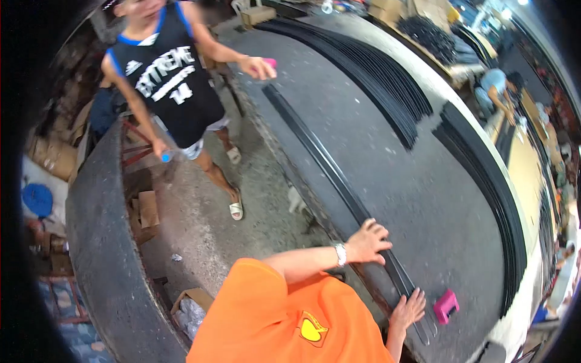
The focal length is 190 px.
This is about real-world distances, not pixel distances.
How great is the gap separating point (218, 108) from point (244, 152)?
676mm

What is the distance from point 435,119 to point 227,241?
5.035 ft

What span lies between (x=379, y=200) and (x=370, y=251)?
0.178m

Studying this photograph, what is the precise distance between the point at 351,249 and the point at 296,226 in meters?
0.912

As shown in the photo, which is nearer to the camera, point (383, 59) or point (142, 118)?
point (142, 118)

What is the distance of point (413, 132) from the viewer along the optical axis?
25.86 inches

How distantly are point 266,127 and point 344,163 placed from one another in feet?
1.033

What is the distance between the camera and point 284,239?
1.306 metres

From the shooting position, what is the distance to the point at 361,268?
1.775ft

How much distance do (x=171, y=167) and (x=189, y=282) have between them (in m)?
1.028

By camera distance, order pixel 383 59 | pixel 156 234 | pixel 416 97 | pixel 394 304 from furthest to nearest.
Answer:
pixel 156 234 > pixel 383 59 > pixel 416 97 > pixel 394 304

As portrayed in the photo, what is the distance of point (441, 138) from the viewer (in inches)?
26.57

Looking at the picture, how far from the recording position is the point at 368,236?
500 mm

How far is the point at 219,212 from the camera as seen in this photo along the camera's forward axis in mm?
1311

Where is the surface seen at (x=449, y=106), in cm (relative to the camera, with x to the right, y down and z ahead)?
(79.5, -45.1, 74.2)

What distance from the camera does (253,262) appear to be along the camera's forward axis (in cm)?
27.9

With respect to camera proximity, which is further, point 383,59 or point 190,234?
point 190,234

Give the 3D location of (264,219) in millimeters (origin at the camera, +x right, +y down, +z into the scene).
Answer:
(-321, 242, 1335)

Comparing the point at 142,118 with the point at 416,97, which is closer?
the point at 142,118

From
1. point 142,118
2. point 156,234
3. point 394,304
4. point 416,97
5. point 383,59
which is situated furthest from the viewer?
point 156,234

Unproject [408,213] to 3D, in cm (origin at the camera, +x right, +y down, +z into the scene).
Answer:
(34.9, 9.2, 57.7)

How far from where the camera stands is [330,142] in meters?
0.634

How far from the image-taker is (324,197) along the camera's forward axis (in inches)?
22.61
